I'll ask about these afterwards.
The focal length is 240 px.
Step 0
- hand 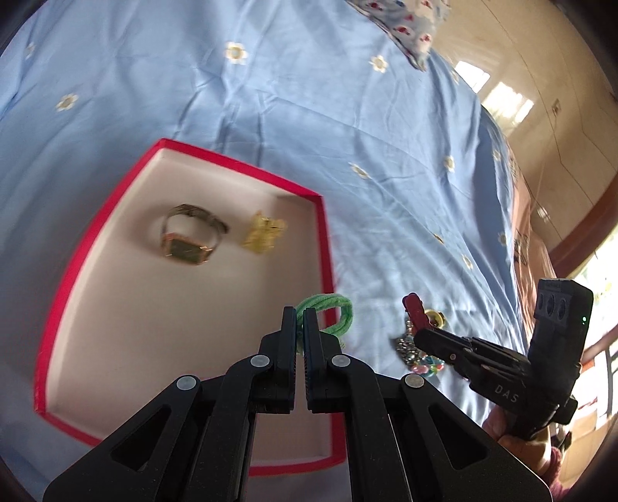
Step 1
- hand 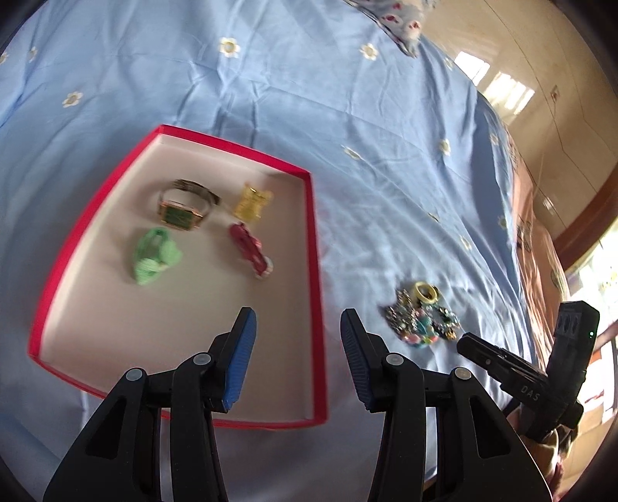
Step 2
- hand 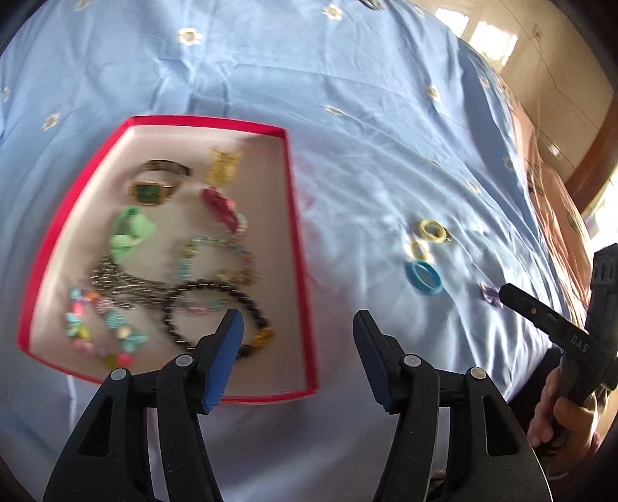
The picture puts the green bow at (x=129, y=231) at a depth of 15.0 centimetres.
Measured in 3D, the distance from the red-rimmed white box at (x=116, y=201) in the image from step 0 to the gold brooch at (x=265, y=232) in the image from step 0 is 14.2 centimetres.
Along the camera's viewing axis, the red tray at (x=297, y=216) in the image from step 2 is 18.5 centimetres out.
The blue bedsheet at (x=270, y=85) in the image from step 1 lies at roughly 37.6 centimetres from the camera.
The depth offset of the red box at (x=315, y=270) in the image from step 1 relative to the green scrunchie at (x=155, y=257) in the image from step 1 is 5.2 centimetres.
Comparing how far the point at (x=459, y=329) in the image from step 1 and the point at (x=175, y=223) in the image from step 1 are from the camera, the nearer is the point at (x=175, y=223) in the image from step 1.
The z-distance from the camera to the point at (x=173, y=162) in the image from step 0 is 23.2 centimetres.
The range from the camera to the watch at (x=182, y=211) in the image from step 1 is 18.7 centimetres.
